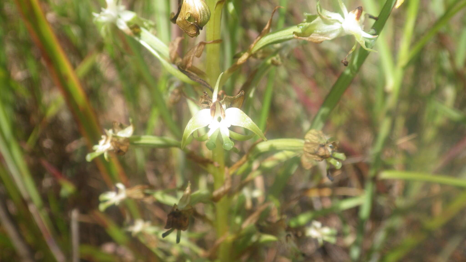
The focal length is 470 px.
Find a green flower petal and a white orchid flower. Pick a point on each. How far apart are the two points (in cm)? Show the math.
Green flower petal: pixel (243, 121), depth ≈ 8.7 cm
White orchid flower: pixel (220, 122), depth ≈ 8.9 cm
Offset in the image plane ≈ 0.4 cm
Depth offset = 8.9 − 8.7 = 0.2 cm
Total distance = √(offset in the image plane² + depth offset²) = √(0.4² + 0.2²) = 0.4 cm
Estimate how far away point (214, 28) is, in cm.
9.7
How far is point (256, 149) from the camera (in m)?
0.11
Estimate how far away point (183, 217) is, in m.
0.10
